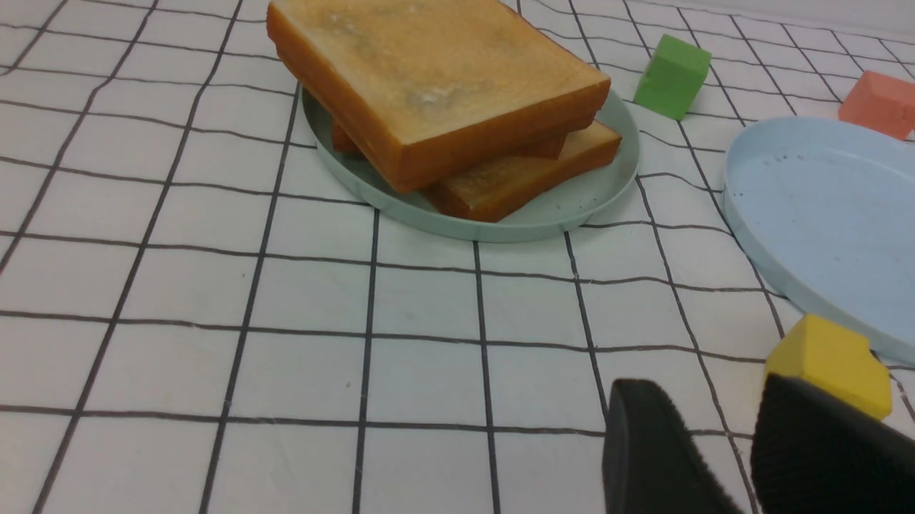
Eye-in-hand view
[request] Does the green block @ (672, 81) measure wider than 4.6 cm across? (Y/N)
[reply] N
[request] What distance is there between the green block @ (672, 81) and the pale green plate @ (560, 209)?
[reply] Taking depth into account, the green block @ (672, 81) and the pale green plate @ (560, 209) are 13.8 cm apart.
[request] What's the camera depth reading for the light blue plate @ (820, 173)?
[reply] Measured from the camera, the light blue plate @ (820, 173) is 39.9 cm away.
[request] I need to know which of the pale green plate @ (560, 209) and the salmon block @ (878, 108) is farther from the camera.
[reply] Of the pale green plate @ (560, 209) and the salmon block @ (878, 108), the more remote from the camera is the salmon block.
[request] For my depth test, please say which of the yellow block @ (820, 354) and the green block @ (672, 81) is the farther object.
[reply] Comparing how far the yellow block @ (820, 354) and the green block @ (672, 81) are from the camera, the farther is the green block.
